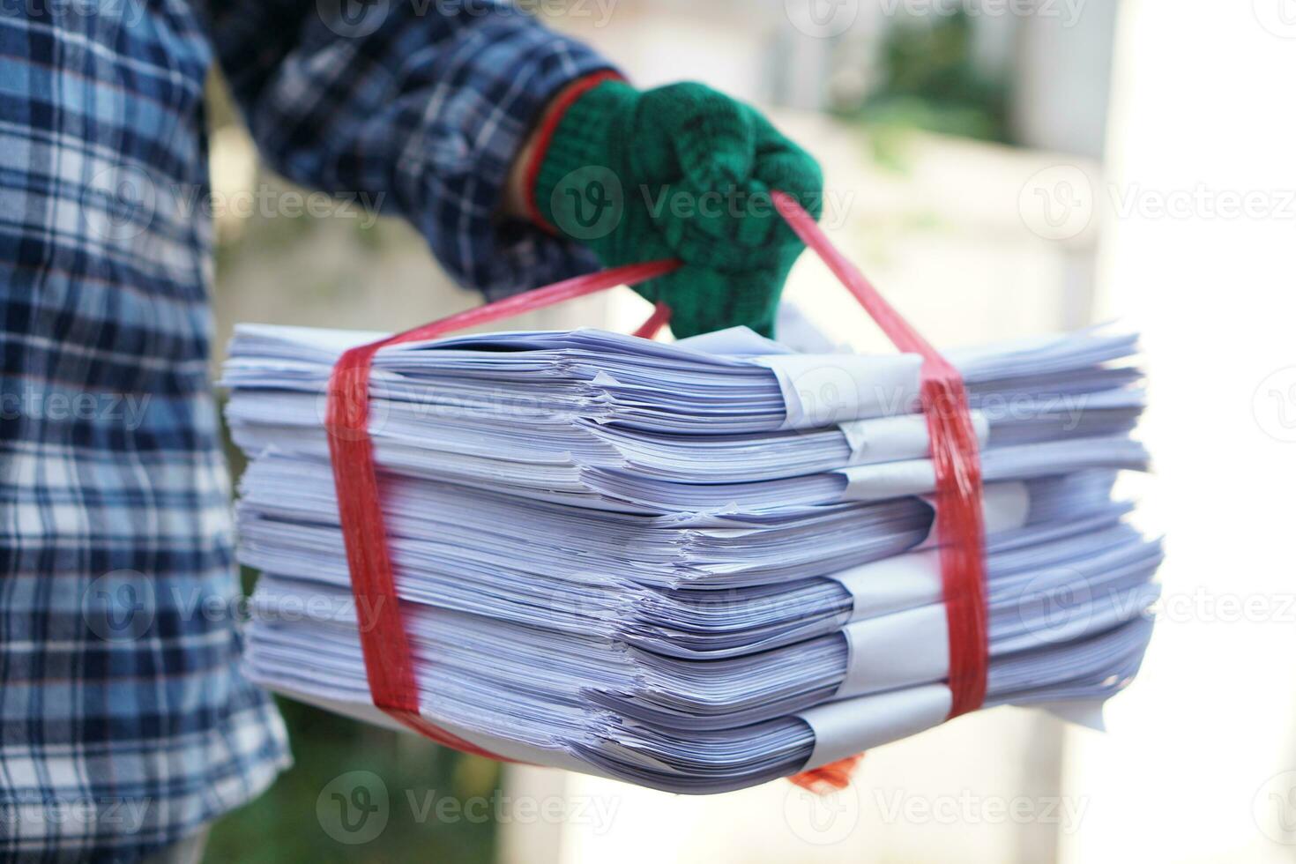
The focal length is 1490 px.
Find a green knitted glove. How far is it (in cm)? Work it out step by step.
Position in the image: (681, 197)
Edge pixels: (562, 119), (789, 267)
Size in the image = sqrt((789 - 562)**2 + (267 - 119)**2) = 271 px
Physical size ~ 11.0 cm
Distance = focal length * physical size / size in the image = 1490 * 11.0 / 271 = 60.5 cm
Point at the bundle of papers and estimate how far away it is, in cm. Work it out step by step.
Position in the image: (691, 539)
Edge pixels: (244, 532), (1158, 552)
Size in the image = sqrt((1158 - 244)**2 + (552 - 532)**2) = 914 px
Physical size ~ 32.3 cm
Distance = focal length * physical size / size in the image = 1490 * 32.3 / 914 = 52.7 cm
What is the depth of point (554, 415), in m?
0.49
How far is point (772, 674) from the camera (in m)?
0.51
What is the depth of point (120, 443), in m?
0.71
